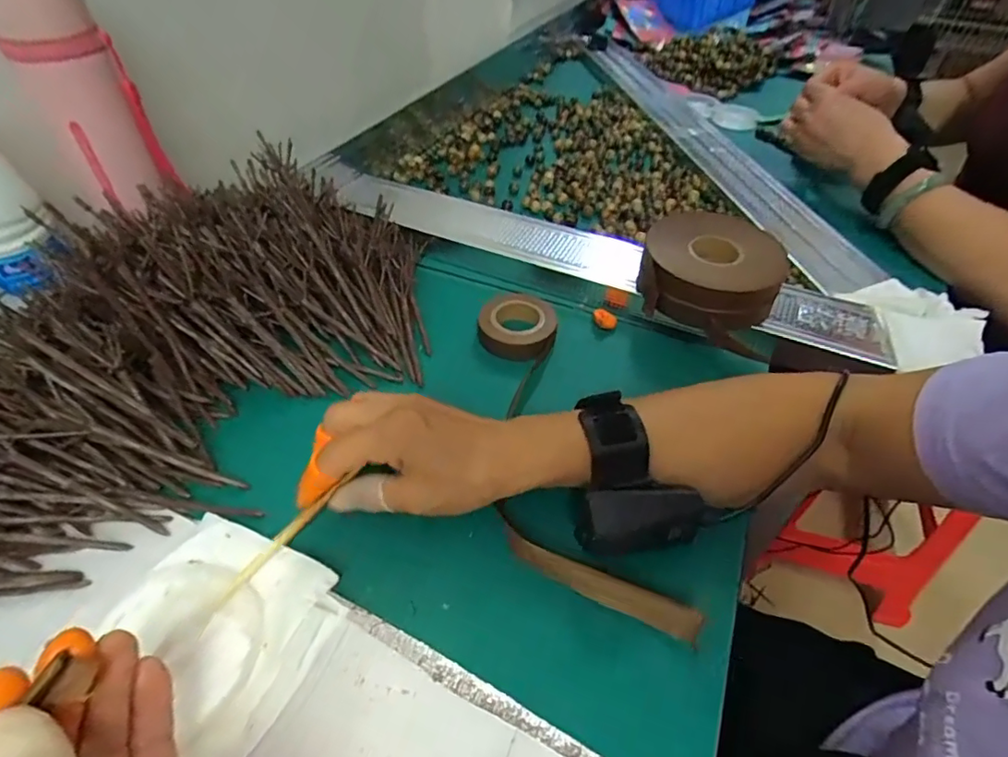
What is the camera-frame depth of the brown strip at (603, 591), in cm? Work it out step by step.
Edges: (510, 545), (700, 630)
True size across the view ≈ 11.5 cm
Size in the image = √((700 - 510)² + (630 - 545)²) = 208 px
Focal length ≈ 550 px
Distance from the camera = focal length · true size / size in the image = 550 · 11.5 / 208 = 30.4 cm
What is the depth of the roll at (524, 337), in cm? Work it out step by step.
Edges: (477, 327), (557, 327)
True size across the view ≈ 6.7 cm
Size in the image = 557 - 477 = 80 px
Distance from the camera = focal length · true size / size in the image = 550 · 6.7 / 80 = 46.1 cm
